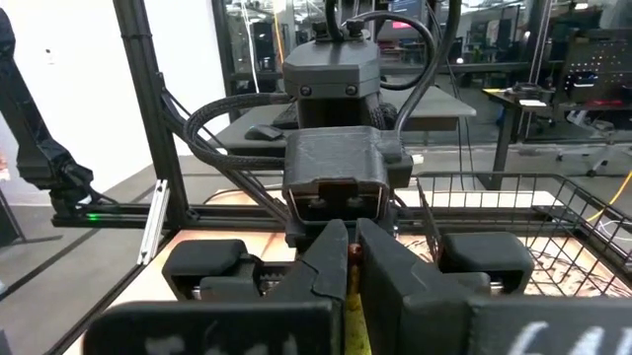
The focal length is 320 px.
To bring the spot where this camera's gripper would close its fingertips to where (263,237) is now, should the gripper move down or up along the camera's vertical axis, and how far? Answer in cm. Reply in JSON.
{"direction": "down", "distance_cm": 9.1}

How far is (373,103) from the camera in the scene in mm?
198

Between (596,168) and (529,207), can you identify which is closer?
(529,207)

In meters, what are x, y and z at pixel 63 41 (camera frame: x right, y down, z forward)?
(-1.795, -0.941, 2.199)

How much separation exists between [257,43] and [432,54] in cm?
369.3

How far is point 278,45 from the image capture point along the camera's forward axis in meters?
3.455

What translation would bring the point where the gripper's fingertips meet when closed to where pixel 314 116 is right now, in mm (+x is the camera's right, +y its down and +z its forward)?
(-16, -58, 99)

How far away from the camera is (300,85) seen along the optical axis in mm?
192

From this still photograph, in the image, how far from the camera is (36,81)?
2087 mm

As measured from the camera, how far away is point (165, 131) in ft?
1.824

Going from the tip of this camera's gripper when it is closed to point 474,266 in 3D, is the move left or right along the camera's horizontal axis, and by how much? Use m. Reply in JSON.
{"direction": "right", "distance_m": 0.070}

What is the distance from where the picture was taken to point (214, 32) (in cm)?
349.6

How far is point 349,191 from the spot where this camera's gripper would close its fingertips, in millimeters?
55

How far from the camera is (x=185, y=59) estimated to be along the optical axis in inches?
124.88

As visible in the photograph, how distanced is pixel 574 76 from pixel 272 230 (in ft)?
6.567

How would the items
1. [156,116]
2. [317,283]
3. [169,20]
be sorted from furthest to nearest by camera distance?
[169,20]
[156,116]
[317,283]

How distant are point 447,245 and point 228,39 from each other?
3.884 meters

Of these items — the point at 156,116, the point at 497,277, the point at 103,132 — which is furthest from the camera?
the point at 103,132

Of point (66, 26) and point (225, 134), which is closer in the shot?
point (225, 134)

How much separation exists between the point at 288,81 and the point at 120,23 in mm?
453

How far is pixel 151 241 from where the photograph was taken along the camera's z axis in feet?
1.829

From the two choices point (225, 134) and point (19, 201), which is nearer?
point (225, 134)

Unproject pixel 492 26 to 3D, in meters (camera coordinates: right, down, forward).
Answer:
(1.611, -1.438, 3.014)

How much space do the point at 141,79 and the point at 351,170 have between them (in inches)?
19.67

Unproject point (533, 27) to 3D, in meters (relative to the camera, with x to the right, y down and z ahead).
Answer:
(1.939, -1.382, 2.911)

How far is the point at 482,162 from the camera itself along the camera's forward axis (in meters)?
2.930

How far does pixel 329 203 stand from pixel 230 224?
19.16 inches
